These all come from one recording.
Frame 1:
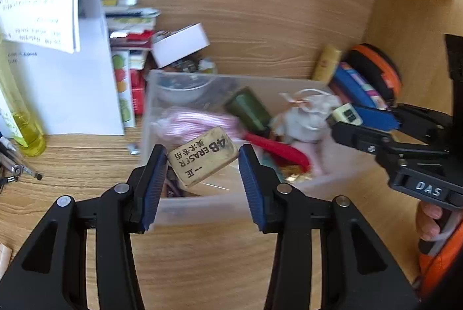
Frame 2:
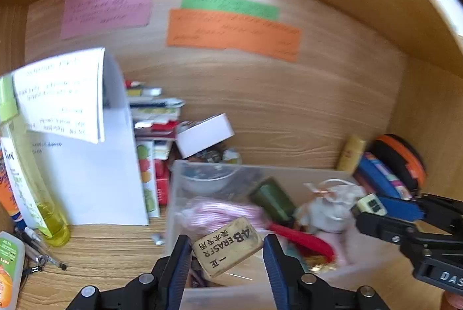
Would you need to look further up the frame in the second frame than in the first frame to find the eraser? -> no
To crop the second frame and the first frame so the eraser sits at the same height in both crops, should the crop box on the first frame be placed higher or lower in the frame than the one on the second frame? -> higher
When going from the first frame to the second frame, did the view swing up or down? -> up
